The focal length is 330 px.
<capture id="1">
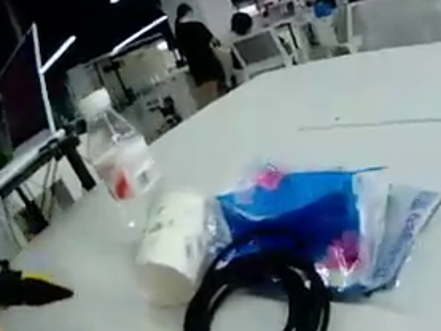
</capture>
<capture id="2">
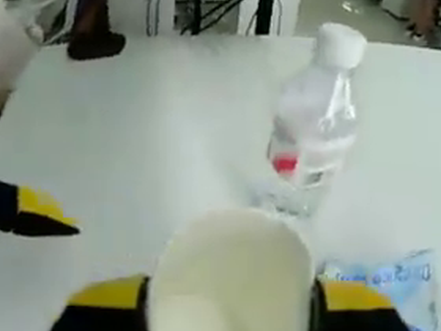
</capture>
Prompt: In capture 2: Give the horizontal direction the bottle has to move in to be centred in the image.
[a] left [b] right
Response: a

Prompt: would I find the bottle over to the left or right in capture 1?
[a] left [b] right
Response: a

